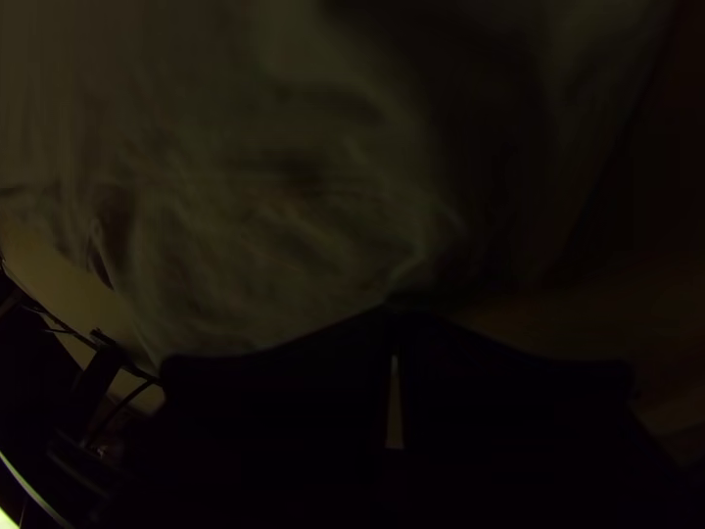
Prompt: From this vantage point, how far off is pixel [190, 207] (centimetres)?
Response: about 10 cm

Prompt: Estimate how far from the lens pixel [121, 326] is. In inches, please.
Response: about 8 in

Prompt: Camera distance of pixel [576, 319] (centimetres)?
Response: about 10 cm

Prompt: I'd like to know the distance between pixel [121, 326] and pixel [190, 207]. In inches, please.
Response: about 7 in

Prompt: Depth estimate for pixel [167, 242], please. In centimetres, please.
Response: about 11 cm

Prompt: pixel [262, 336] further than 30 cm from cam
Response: nope

